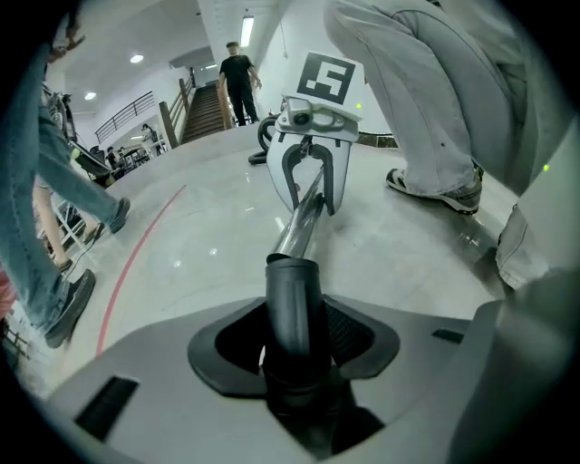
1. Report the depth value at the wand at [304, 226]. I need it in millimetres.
143 mm
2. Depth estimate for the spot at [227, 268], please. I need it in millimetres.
201 mm
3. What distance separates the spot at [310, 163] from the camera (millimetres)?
617 mm
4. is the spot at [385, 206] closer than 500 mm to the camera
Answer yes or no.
yes
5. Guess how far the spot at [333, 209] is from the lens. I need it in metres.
0.174 m
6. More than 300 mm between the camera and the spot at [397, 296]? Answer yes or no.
no
